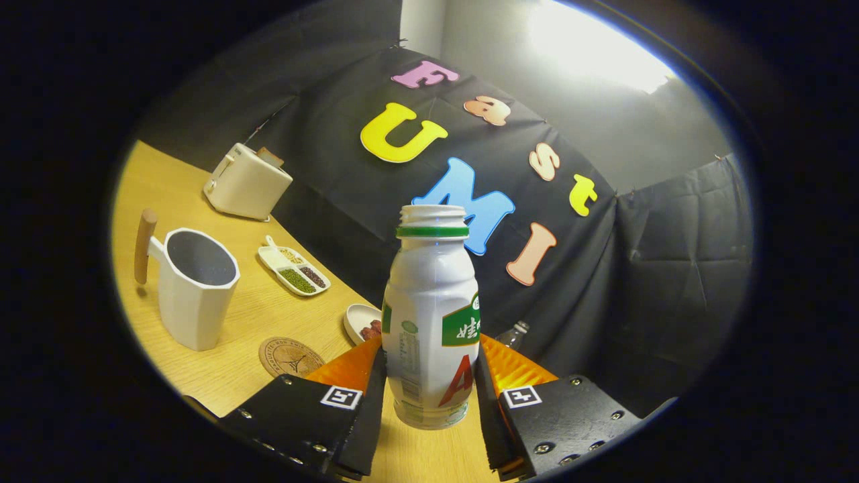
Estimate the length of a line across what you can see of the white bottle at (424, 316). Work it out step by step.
Actual size ≈ 5.0 cm
Edge pixels: (382, 316), (479, 316)
Size in the image = 479 − 382 = 97 px
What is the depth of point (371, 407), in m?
0.065
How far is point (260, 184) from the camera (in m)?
0.437
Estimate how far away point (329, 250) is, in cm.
79.1
